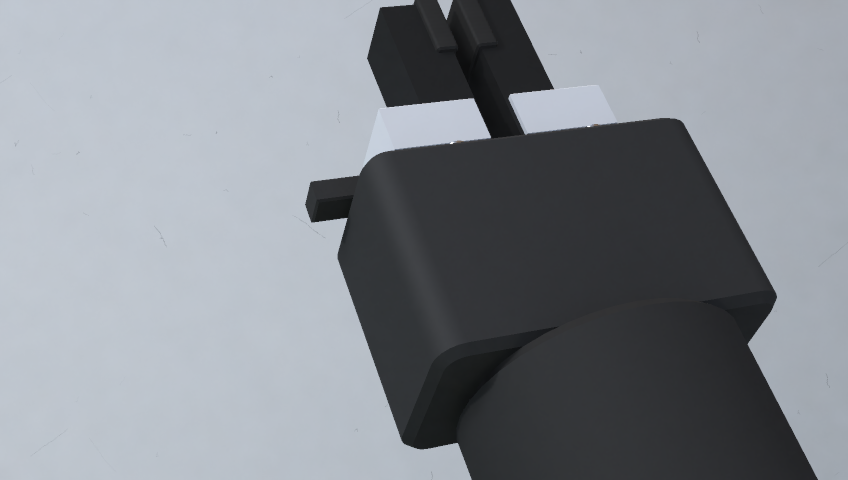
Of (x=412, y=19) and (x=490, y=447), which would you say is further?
(x=412, y=19)

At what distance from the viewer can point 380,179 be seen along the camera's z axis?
298mm

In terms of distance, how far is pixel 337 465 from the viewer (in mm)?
1322

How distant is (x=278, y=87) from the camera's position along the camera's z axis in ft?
4.842

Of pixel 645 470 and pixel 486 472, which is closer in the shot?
pixel 645 470

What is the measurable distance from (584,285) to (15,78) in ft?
4.220

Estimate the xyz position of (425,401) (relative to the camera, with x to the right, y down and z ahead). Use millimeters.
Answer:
(0, 33, 288)

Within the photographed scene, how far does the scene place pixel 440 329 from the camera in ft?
0.911

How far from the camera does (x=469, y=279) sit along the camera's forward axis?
285mm

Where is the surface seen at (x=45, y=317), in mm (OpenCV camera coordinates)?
(-368, 75, 1377)

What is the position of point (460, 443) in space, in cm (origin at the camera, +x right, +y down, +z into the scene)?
(0.8, 4.2, 29.5)

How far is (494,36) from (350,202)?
6.1cm

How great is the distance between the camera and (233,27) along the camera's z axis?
4.932ft

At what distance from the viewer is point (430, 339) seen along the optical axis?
27.9 cm

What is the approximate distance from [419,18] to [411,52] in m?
0.012

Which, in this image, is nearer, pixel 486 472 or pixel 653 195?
pixel 486 472

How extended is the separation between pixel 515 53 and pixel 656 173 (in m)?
0.052

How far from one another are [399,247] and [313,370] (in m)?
1.080

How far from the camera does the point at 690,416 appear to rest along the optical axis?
26.3 cm

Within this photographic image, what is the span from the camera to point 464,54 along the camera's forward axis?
0.350 m

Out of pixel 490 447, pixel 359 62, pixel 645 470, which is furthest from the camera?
pixel 359 62

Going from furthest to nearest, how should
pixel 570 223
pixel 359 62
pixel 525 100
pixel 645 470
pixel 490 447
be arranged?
pixel 359 62
pixel 525 100
pixel 570 223
pixel 490 447
pixel 645 470

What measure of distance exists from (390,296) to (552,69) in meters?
1.213
